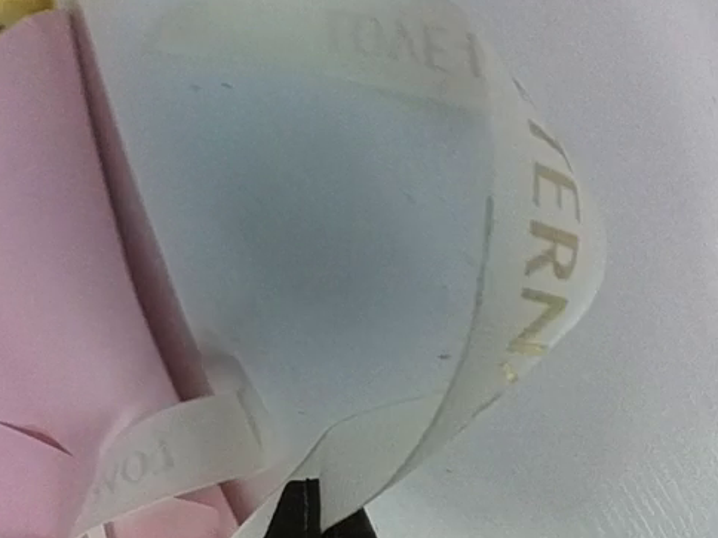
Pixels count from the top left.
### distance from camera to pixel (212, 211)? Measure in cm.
Roughly 14.2 centimeters from the viewpoint.

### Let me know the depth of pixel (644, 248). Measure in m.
Pixel (644, 248) sits about 0.089 meters away.

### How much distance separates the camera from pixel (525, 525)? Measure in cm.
It's about 11.2 centimeters away.

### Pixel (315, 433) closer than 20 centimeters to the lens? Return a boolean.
true

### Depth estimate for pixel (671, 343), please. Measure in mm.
Its depth is about 89 millimeters.

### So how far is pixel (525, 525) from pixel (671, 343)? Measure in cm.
Just about 5.7 centimeters.

